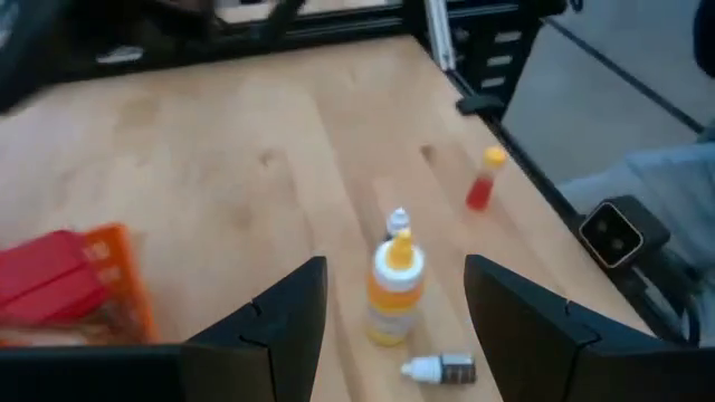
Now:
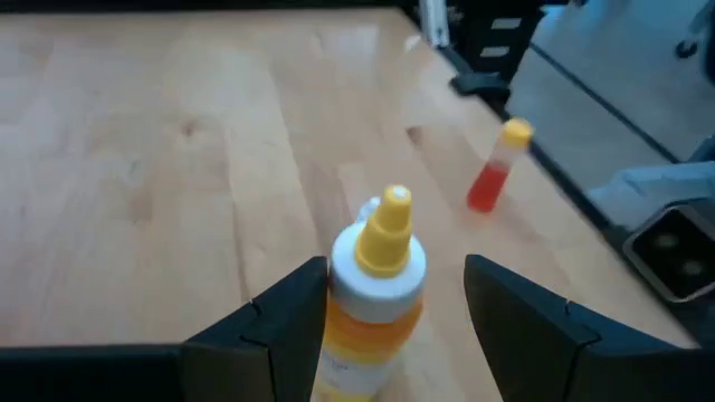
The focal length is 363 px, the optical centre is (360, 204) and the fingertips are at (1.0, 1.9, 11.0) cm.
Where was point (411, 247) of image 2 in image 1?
[414, 253]
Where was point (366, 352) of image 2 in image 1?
[397, 308]
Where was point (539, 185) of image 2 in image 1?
[522, 185]
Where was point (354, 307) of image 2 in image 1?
[386, 283]
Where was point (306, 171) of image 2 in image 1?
[350, 186]
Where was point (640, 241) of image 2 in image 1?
[586, 227]
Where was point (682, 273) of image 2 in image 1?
[612, 247]
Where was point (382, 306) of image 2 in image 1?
[401, 284]
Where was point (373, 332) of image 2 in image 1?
[398, 297]
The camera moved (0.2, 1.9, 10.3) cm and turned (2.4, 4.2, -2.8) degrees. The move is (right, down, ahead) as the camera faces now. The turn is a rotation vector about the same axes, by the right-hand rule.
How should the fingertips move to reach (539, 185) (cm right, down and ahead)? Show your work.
Same point in image 1: (522, 185)
Lens distortion: small
With the camera's turn undone = (522, 185) rotated by (-2.4, -4.2, 2.8) degrees = (491, 208)
Parallax in x = 491 − 539 = -48 px
Pixels from centre = 491 − 360 = 131 px
Depth = (focal length × move right − pixels from centre × move ahead) ÷ parallax = (363 × 0.2 − 131 × 10.3) ÷ (-48) = (72.6 − 1349.3) ÷ (-48) = -1276.7 ÷ (-48) = 26.6 cm
Right of the camera = (x − centre x) × depth ÷ focal length = (539 − 360) × 26.6 ÷ 363 = 13.1 cm
Down from the camera = (y − centre y) × depth ÷ focal length = (185 − 204) × 26.6 ÷ 363 = -1.4 cm
Offset = (right, down, depth) − fingertips = (13.1, -1.4, 26.6) − (1.0, 1.9, 11.0) = (12.1, -3.3, 15.6) cm
If I closed now, would that point be between the fingertips? no
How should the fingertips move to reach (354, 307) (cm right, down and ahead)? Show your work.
Same point in image 1: (386, 283)
Lens distortion: small
With the camera's turn undone = (386, 283) rotated by (-2.4, -4.2, 2.8) degrees = (355, 299)
Parallax in y = 299 − 307 = -8 px, too small to triangulate
Depth ≈ 9.9 cm
Right of the camera = (x − centre x) × depth ÷ focal length = (354 − 360) × 9.9 ÷ 363 = -0.2 cm
Down from the camera = (y − centre y) × depth ÷ focal length = (307 − 204) × 9.9 ÷ 363 = 2.8 cm
Offset = (right, down, depth) − fingertips = (-0.2, 2.8, 9.9) − (1.0, 1.9, 11.0) = (-1.2, 0.9, -1.1) cm
If I closed now, would that point be between the fingertips? yes
